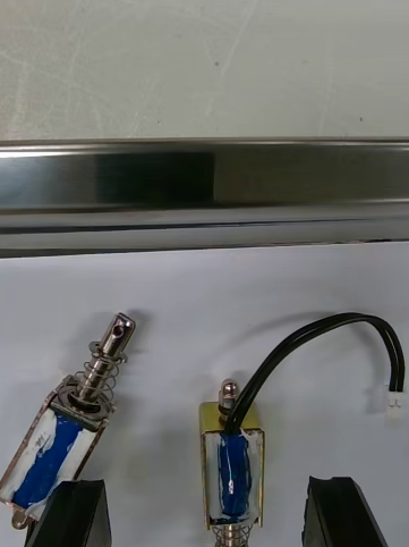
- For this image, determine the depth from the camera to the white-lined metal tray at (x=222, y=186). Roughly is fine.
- about 77 mm
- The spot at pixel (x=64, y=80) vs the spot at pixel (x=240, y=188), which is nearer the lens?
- the spot at pixel (x=240, y=188)
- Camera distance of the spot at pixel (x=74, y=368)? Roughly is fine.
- about 113 mm
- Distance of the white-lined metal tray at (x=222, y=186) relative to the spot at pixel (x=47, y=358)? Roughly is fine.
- about 66 mm
